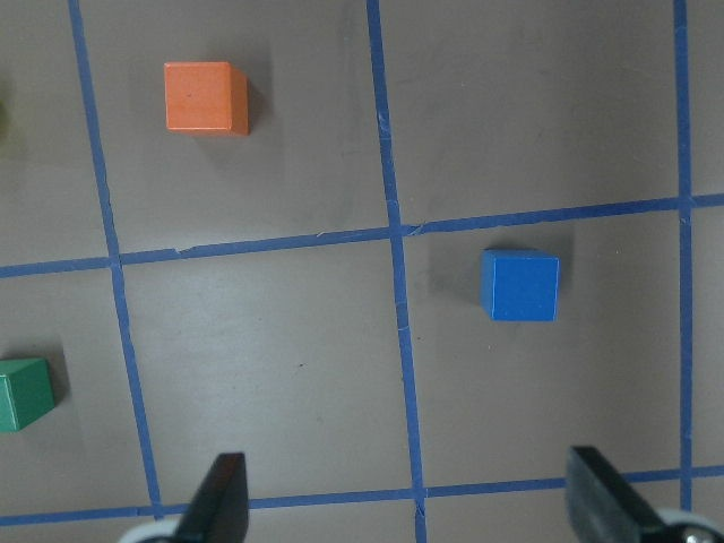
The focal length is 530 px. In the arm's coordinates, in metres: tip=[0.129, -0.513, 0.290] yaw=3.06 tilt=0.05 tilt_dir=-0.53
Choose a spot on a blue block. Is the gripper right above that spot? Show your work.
Blue block: at (518, 279)
Where the gripper would land: (396, 308)
Gap right in the picture ≈ 0.091 m
Gap up in the picture ≈ 0.029 m
Picture right, in the arm's axes = (cos(yaw), sin(yaw)) = (cos(3.06), sin(3.06)) = (-0.997, 0.082)
Picture up, in the arm's axes = (-sin(yaw), cos(yaw)) = (-0.082, -0.997)
Move = gap right × picture right + gap up × picture up = 0.091 × (-0.997, 0.082) + 0.029 × (-0.082, -0.997) = (-0.093, -0.021) m
Goal = tip + move = (0.129, -0.513) + (-0.093, -0.021) = (0.036, -0.534) m
Distance to move = √((-0.093)² + (-0.021)²) = 0.095 m
Lined up (within 0.02 m)? 0.095 ≥ 0.02, so no
